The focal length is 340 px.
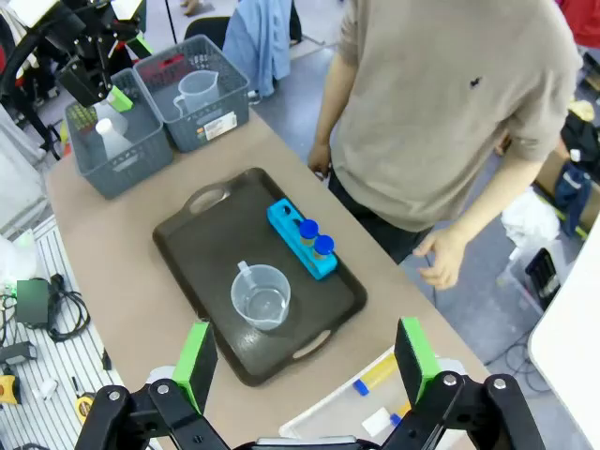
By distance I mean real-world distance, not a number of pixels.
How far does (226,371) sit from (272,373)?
0.294ft

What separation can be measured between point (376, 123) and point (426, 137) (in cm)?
10.2

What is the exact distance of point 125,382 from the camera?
570 millimetres

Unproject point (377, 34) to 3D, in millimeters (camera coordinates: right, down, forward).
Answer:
(126, -322, 483)

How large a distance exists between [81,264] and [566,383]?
1.17m

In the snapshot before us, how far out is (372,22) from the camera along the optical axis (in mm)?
483

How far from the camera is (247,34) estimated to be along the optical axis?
63.27 inches

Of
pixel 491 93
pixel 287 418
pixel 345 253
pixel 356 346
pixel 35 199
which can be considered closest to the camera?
pixel 491 93

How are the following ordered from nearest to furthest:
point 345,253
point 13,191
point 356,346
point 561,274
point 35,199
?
point 356,346, point 345,253, point 561,274, point 13,191, point 35,199

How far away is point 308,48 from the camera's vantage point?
2384 millimetres

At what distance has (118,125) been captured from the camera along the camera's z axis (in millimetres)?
799

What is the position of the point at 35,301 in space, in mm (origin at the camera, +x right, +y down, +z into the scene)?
(-748, 198, 740)

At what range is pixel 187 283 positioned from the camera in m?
0.66

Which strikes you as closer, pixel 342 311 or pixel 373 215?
pixel 342 311

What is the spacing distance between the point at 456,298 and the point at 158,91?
157.6 cm

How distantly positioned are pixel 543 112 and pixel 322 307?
0.52 meters

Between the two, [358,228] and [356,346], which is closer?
[356,346]

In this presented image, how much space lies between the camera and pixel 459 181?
0.62 meters

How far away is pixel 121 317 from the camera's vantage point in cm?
62.6

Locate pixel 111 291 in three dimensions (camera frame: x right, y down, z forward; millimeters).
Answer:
(-407, 129, 650)

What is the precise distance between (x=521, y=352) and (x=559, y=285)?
394mm

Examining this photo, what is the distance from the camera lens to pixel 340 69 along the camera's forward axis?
2.238 feet
